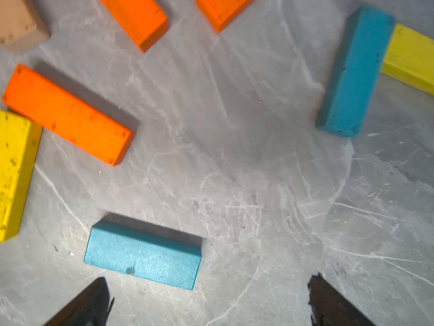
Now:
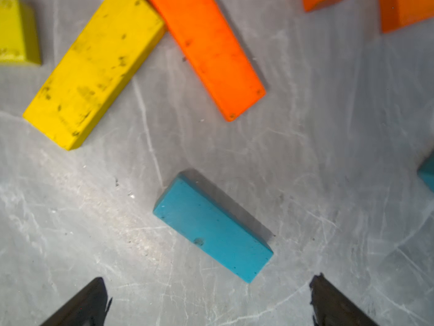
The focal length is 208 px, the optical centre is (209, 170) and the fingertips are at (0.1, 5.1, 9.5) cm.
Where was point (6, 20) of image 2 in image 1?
out of view
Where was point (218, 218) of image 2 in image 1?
[137, 245]
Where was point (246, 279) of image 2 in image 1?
[189, 287]
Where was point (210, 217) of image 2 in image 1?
[131, 247]
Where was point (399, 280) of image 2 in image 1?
[353, 230]
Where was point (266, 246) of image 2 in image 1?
[195, 251]
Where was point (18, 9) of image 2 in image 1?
out of view
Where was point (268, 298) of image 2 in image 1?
[227, 295]
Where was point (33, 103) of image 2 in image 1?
out of view
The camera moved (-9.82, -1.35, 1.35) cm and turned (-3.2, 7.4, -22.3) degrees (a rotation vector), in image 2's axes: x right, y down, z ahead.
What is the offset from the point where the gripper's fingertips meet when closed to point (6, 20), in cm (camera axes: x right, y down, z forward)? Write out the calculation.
Match in image 1: out of view, so can't triangulate
Depth by eye ≈ 10.8 cm
Right of the camera ≈ -10.6 cm
Down from the camera ≈ -7.3 cm
From the fingertips = (right, down, depth) − fingertips = (-10.6, -7.3, 10.8) − (0.1, 5.1, 9.5) = (-10.7, -12.4, 1.3) cm
Between the fingers? no
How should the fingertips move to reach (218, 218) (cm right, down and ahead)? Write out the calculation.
Match in image 1: (137, 245)
Lens distortion: small
With the camera's turn undone = (137, 245) rotated by (3.2, -7.4, 22.3) degrees = (85, 197)
Shift in x = 85 − 218 = -133 px
Pixels from centre = 85 − 209 = -124 px
Depth = (focal length × move right − pixels from centre × move ahead) / shift = (208 × (-9.82) − (-124) × 1.35) / (-133) = (-2042.56 − (-167.4)) / (-133) = -1875.16 / (-133) = 14.1 cm
Right of the camera ≈ 0.6 cm
Down from the camera ≈ 3.0 cm
From the fingertips = (right, down, depth) − fingertips = (0.6, 3.0, 14.1) − (0.1, 5.1, 9.5) = (0.5, -2.1, 4.6) cm
Between the fingers? no
